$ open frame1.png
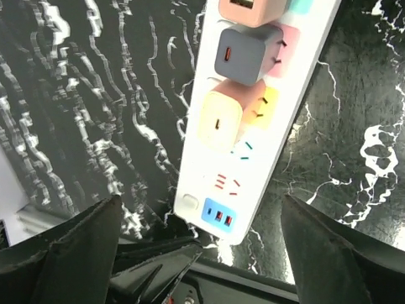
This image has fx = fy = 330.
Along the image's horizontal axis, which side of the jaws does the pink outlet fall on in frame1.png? right
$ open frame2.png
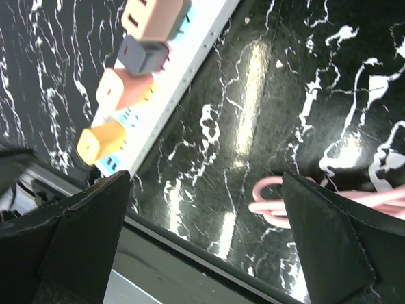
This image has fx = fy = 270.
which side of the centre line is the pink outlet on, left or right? left
